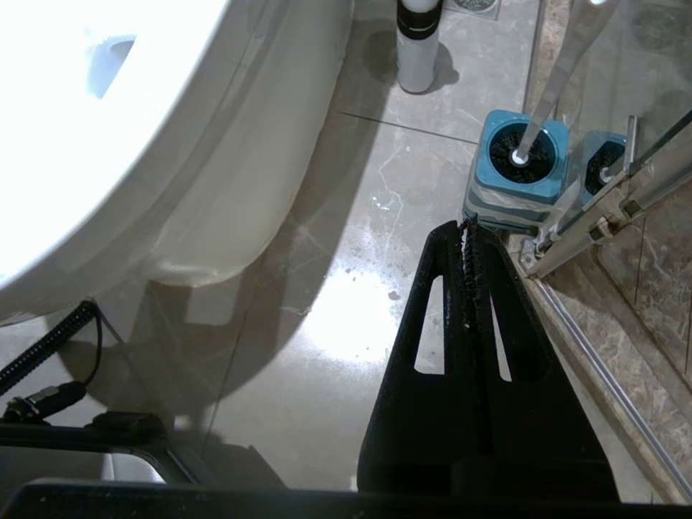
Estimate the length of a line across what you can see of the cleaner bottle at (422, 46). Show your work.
Physical size ≈ 5.5 cm
Opposite edges: (396, 46), (437, 46)
Size in the image = 437 - 396 = 41 px
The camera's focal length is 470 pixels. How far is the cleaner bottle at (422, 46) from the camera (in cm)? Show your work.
Distance from the camera = focal length · physical size / size in the image = 470 · 5.5 / 41 = 63.0 cm
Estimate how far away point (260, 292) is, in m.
0.634
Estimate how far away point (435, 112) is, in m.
0.709
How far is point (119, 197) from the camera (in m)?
0.280
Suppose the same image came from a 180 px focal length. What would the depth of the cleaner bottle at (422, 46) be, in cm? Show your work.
Distance from the camera = focal length · physical size / size in the image = 180 · 5.5 / 41 = 24.1 cm
